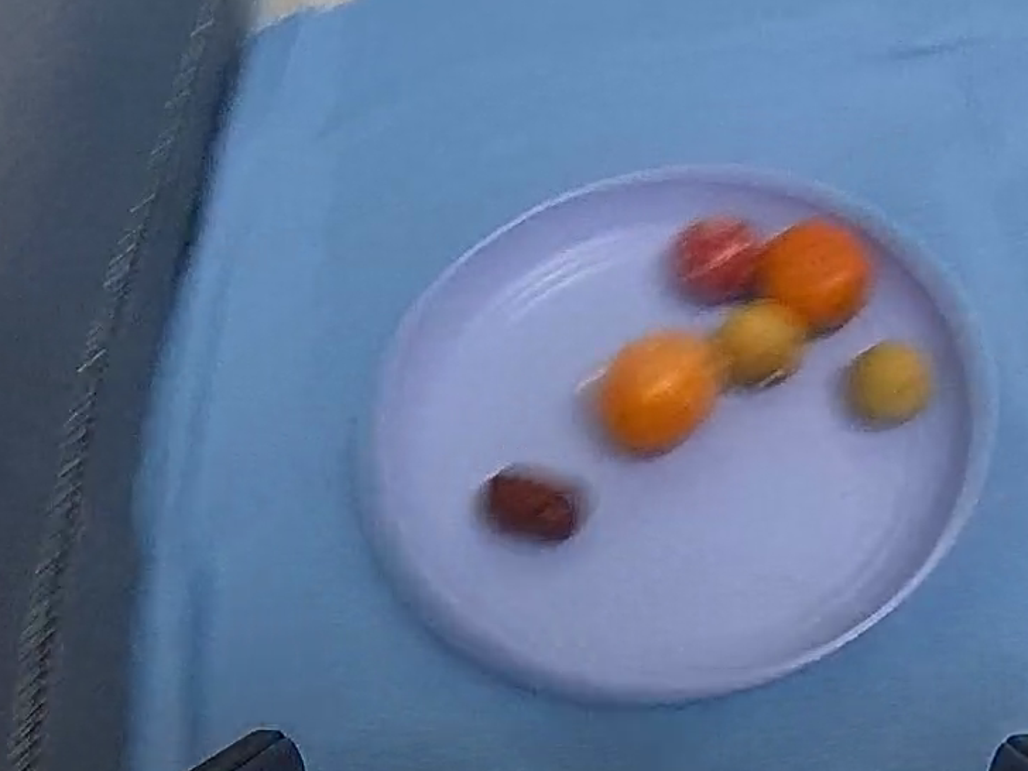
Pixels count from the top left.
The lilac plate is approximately 201 millimetres in width.
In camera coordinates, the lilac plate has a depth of 316 millimetres.
